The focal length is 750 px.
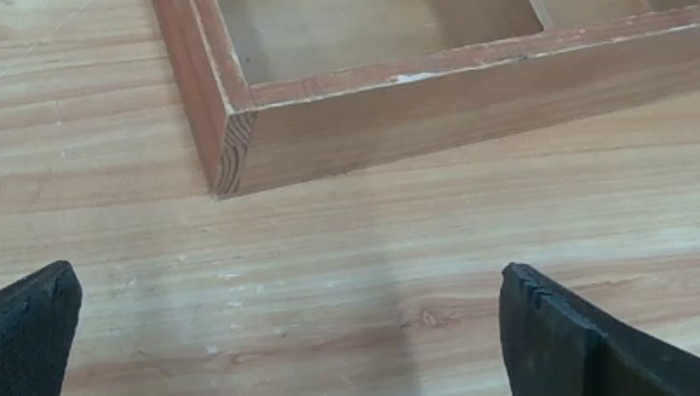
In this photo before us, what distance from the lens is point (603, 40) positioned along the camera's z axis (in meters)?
0.198

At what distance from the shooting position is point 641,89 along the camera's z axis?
24.0 centimetres

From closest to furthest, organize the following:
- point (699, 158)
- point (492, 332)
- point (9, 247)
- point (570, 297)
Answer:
point (570, 297) < point (9, 247) < point (492, 332) < point (699, 158)

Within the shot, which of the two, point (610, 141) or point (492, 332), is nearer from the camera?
point (492, 332)

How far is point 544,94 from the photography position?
21.7 cm

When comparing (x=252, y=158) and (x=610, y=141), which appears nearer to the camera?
(x=252, y=158)

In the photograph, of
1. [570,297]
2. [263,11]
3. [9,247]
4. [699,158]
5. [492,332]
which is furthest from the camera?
[699,158]

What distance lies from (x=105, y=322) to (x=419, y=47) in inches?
4.99

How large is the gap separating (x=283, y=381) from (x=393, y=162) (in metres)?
0.073

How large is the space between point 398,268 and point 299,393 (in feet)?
0.147

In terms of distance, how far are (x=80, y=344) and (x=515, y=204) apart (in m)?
0.130

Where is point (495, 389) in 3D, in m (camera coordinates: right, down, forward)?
(0.039, 0.052, 0.203)

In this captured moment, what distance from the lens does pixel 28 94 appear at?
0.674ft

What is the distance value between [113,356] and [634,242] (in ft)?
0.514

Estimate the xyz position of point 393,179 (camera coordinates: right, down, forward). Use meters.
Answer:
(0.013, -0.005, 0.222)

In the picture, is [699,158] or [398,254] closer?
[398,254]

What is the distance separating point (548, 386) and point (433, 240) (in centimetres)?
9.8

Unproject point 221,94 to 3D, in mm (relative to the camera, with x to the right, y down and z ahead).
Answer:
(-29, -23, 167)

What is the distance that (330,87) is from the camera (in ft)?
0.571

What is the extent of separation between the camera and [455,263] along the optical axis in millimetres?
216

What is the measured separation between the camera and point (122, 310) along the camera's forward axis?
188mm

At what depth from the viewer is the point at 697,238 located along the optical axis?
0.785 ft

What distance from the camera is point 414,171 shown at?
0.738 feet
